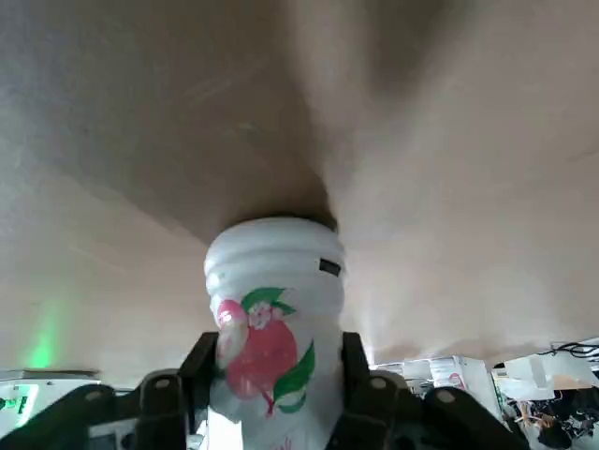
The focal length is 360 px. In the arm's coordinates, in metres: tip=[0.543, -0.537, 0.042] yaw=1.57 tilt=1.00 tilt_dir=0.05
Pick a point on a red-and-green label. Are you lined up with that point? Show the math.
Red-and-green label: at (272, 343)
Spot straight below the gripper: (277, 244)
Gap right in the picture ≈ -0.001 m
Gap up in the picture ≈ 0.037 m, after correcting for the viewing angle (in raw pixels, the point is below the landing spot)
Picture right, in the arm's axes = (cos(yaw), sin(yaw)) = (cos(1.57), sin(1.57)) = (0.001, 1.000)
Picture up, in the arm's axes = (-sin(yaw), cos(yaw)) = (-1.000, 0.001)
Move = gap right × picture right + gap up × picture up = -0.001 × (0.001, 1.000) + 0.037 × (-1.000, 0.001) = (-0.037, -0.001) m
Goal = tip + move = (0.543, -0.537) + (-0.037, -0.001) = (0.506, -0.538) m
Length of the move = √((-0.037)² + (-0.001)²) = 0.037 m
Lined up (within 0.02 m)? 0.037 ≥ 0.02, so no
